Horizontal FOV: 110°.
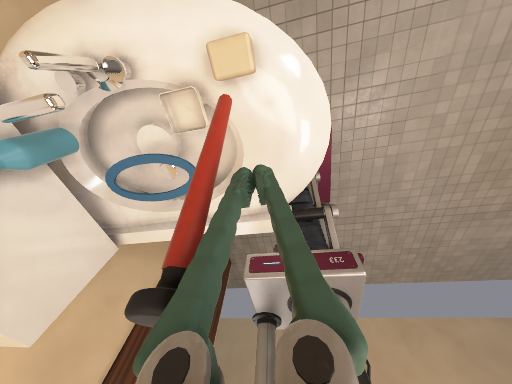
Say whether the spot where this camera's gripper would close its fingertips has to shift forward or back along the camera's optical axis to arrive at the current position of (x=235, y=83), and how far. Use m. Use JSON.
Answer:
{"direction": "forward", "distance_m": 0.206}

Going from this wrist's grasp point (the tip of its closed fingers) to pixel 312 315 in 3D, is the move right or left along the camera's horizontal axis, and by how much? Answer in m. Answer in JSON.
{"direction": "right", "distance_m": 0.019}

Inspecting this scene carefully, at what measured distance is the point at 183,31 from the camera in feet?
1.112

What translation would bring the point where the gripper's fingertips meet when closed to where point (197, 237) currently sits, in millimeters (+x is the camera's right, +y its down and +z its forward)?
(-36, 42, -55)

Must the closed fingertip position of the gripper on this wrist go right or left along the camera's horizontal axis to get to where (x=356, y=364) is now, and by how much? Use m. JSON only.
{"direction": "right", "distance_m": 0.028}

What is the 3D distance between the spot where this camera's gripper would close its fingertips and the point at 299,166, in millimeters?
322

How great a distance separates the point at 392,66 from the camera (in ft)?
3.432

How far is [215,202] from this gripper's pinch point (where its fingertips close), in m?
0.415

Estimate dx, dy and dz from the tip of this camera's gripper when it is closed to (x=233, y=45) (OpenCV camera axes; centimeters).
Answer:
(-3.7, -24.0, 13.7)

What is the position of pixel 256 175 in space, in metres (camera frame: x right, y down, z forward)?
(0.000, -0.014, 0.155)

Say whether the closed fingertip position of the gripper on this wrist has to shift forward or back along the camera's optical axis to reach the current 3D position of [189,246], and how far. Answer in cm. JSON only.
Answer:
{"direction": "back", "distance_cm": 6.2}

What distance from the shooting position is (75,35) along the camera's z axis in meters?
0.354

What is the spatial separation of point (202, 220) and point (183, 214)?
0.014 metres

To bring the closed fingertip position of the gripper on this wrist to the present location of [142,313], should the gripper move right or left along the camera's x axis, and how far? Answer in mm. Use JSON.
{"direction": "left", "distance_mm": 48}

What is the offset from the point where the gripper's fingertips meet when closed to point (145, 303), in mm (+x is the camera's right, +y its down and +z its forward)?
(-47, 62, -92)

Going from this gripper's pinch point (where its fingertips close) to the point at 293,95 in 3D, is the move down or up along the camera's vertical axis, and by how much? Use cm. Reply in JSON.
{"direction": "up", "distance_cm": 19.4}

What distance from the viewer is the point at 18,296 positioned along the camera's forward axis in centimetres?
38.6

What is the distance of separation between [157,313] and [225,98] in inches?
9.54

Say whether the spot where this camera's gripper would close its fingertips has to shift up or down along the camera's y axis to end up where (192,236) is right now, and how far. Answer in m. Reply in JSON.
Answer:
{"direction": "down", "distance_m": 0.041}

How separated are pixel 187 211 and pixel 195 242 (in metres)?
0.023
